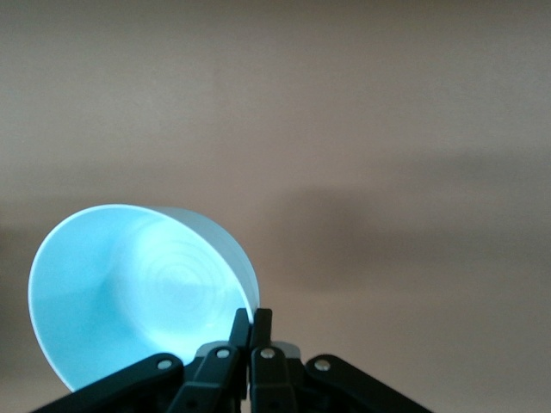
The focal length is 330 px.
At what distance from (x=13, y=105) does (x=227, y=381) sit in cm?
44.9

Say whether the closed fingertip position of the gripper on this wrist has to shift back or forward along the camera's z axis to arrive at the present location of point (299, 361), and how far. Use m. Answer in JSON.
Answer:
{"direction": "back", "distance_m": 0.043}

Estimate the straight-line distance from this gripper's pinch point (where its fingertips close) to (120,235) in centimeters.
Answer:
9.4

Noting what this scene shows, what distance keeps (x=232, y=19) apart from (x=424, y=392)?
49.0 centimetres

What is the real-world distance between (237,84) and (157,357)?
0.998ft

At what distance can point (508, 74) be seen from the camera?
32.3cm

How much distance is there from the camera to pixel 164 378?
10.3 cm

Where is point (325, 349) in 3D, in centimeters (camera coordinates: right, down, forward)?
(5.9, 17.8, 41.6)

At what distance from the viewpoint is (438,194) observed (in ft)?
1.17

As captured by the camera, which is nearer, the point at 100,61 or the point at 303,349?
the point at 100,61

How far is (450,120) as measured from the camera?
33.8 cm

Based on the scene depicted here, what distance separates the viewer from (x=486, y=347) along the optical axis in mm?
389

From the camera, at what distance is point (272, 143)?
365 millimetres

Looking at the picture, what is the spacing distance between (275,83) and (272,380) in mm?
310

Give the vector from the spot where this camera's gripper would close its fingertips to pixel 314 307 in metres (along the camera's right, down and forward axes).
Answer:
(0.056, 0.062, 0.241)

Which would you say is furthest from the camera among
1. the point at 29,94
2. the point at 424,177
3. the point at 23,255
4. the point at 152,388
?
the point at 23,255

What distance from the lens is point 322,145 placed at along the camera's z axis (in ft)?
1.18

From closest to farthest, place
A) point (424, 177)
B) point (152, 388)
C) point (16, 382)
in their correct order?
point (152, 388), point (424, 177), point (16, 382)

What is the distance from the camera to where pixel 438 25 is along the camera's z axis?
0.32 meters

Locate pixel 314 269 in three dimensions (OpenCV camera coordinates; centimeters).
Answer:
(4.4, 7.3, 39.3)

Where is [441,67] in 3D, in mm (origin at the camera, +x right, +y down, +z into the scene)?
(163, -140, 329)

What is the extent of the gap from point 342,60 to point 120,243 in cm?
27.4

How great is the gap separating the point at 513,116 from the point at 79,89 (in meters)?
0.47

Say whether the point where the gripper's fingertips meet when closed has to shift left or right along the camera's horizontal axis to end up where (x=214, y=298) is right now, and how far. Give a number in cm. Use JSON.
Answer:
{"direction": "left", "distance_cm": 2.6}

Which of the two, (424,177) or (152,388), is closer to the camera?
(152,388)

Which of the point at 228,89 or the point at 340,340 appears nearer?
the point at 228,89

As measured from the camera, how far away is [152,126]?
37.6cm
